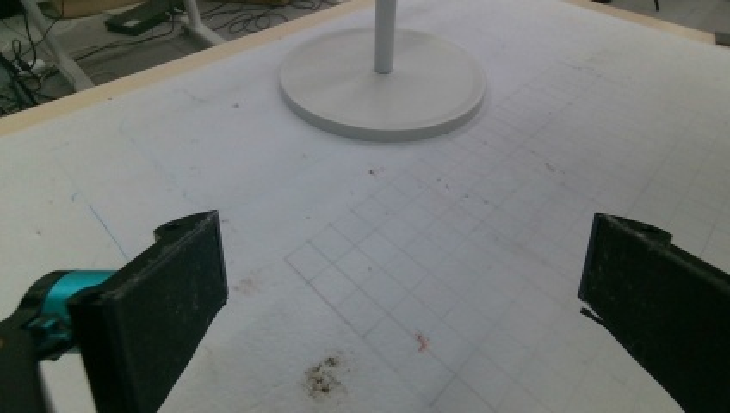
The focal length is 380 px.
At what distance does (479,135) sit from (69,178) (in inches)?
13.05

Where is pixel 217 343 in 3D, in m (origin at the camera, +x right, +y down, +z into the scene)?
(-0.079, 0.074, 0.199)

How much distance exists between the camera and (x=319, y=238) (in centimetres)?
24.9

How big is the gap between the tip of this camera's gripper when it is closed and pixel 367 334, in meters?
0.112

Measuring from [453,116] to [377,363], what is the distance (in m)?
0.223

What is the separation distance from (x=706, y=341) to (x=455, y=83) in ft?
1.111

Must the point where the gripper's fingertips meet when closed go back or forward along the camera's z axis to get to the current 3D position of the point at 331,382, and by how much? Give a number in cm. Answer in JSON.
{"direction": "forward", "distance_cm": 7.4}

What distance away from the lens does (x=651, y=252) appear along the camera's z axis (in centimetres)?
7.5

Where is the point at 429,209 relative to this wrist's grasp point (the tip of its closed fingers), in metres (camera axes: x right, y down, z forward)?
(0.036, -0.005, 0.156)

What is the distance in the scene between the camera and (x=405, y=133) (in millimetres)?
316

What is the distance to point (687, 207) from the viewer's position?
27.8cm

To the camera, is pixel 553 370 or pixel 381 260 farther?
pixel 381 260

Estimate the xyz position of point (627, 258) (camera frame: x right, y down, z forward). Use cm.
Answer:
(5.8, 1.2, 8.1)

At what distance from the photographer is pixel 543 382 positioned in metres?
0.190

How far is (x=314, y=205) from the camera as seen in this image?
26.9 cm

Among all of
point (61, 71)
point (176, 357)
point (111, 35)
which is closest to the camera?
point (176, 357)

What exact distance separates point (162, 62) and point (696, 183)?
1889mm

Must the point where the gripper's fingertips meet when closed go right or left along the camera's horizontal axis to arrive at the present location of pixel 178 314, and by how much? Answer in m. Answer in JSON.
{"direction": "left", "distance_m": 0.046}

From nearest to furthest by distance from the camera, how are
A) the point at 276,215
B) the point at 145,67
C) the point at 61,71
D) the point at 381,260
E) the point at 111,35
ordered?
the point at 381,260 < the point at 276,215 < the point at 61,71 < the point at 145,67 < the point at 111,35

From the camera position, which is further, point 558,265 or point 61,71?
point 61,71

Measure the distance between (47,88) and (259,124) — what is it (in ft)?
5.537

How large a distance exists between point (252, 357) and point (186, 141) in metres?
0.200

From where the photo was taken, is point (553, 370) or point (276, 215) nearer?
point (553, 370)

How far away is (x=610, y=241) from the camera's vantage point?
8.7 cm

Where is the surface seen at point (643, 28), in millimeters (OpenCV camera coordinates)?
(378, -242, 505)

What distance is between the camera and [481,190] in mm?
284

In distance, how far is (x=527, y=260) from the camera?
0.241m
